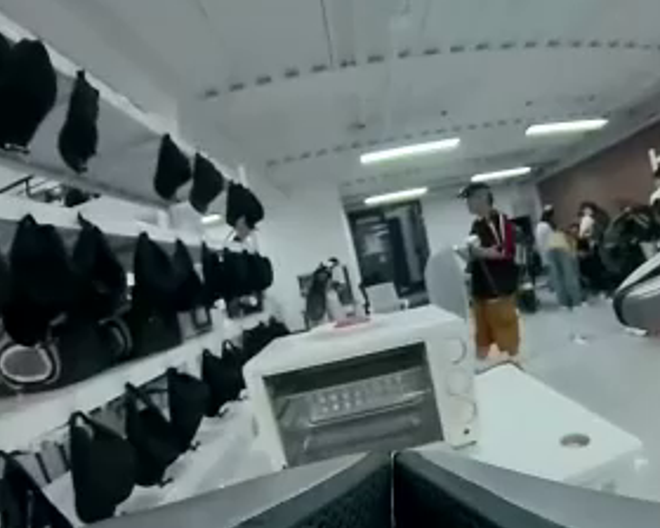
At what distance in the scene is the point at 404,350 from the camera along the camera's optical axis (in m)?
0.670

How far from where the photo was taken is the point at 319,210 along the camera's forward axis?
5646 millimetres

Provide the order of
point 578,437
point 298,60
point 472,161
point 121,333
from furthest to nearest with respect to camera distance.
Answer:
point 472,161, point 298,60, point 121,333, point 578,437

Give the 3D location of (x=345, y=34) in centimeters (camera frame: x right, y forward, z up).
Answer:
(7.3, 244.8, 173.4)

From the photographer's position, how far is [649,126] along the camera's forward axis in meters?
3.561

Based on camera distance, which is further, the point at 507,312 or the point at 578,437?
the point at 507,312

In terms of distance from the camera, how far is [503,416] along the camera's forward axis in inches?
28.03

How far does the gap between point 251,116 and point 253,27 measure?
4.246ft

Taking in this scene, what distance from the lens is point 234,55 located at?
2.512 m

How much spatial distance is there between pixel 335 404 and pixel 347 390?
4.1cm

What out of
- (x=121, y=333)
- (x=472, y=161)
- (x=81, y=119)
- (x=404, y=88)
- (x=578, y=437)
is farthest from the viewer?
(x=472, y=161)

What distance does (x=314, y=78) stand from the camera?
9.846ft

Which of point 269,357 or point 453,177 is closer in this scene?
point 269,357

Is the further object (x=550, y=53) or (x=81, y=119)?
(x=550, y=53)

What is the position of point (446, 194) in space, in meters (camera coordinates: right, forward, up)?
(1.783, 5.265, 1.095)

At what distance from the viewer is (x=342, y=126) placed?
4105 millimetres

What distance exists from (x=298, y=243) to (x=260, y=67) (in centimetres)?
320.9

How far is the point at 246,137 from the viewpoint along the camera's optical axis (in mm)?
3958

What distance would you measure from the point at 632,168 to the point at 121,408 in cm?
583.4

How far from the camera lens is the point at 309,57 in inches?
106.26

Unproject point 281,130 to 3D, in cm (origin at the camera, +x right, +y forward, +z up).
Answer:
(-56.9, 397.2, 151.3)

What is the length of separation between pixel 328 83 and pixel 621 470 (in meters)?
3.384

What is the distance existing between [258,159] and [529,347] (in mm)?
4020
